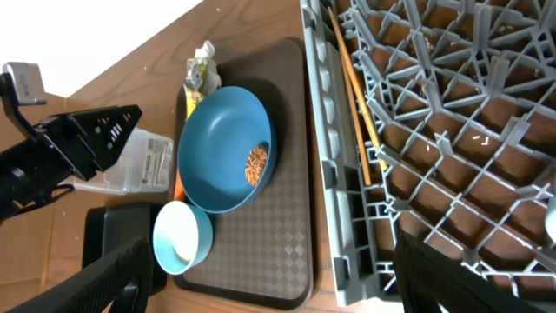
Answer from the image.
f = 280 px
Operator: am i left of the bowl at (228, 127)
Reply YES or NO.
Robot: NO.
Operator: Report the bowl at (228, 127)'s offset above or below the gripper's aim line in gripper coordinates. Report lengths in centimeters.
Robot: It's 9.3 cm down in the gripper's frame.
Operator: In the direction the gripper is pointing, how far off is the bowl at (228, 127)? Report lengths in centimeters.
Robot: 40.6 cm more.
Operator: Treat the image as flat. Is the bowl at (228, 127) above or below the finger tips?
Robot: In the image, the bowl at (228, 127) is above the finger tips.
